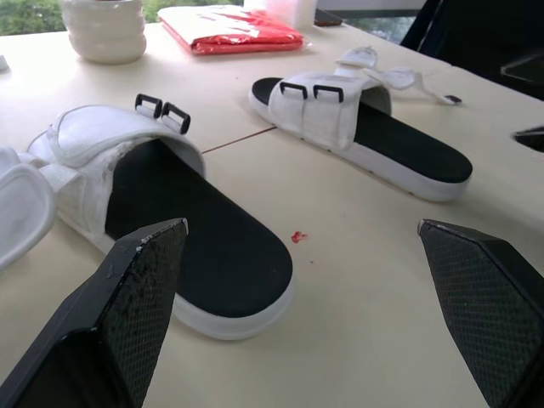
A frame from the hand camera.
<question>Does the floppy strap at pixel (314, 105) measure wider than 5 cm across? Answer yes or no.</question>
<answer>Yes.</answer>
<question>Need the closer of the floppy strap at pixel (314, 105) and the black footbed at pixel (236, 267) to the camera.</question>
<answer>The black footbed.</answer>
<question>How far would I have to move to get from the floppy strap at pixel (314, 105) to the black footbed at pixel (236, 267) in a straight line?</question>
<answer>19.8 cm.</answer>
